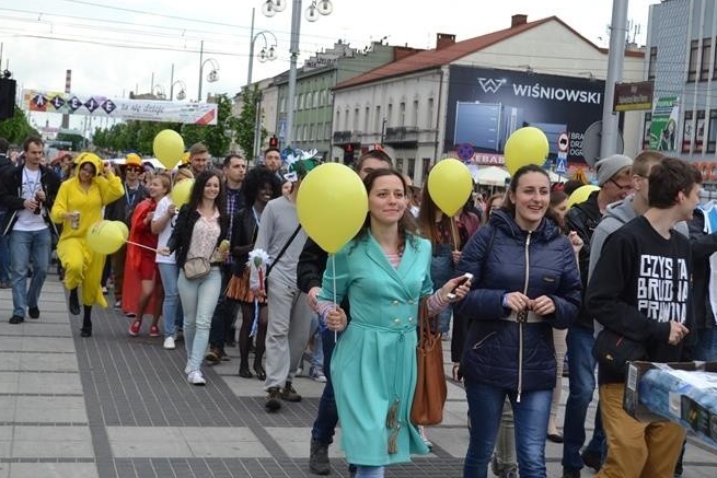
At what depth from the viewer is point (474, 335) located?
18.1ft

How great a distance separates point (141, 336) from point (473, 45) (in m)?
56.0

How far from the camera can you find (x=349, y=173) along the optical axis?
542 centimetres

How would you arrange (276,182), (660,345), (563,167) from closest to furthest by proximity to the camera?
(660,345) → (276,182) → (563,167)

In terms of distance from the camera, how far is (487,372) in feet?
17.7

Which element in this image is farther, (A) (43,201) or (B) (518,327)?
(A) (43,201)

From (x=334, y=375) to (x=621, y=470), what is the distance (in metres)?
1.42

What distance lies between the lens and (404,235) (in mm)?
5527

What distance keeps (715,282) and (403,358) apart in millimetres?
2816

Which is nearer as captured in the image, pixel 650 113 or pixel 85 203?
pixel 85 203

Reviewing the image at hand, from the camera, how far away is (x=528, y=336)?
5.39 metres

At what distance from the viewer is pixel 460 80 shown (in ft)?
201

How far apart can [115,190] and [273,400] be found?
4358mm

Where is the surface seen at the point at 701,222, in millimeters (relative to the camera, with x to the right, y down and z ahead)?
(2204, -106, 7090)

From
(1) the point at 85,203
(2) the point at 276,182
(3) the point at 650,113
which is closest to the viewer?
(2) the point at 276,182

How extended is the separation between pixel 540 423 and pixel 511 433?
1371 mm

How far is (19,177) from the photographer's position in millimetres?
12464

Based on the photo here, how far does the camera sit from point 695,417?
3891mm

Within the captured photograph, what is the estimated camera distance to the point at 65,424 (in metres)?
7.67

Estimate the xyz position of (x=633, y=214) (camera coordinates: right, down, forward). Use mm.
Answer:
(1552, -136, 6229)

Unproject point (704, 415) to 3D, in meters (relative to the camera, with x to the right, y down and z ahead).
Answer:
(1.20, 0.61, 3.82)

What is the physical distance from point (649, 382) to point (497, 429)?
4.20 feet

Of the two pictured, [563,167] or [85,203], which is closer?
[85,203]
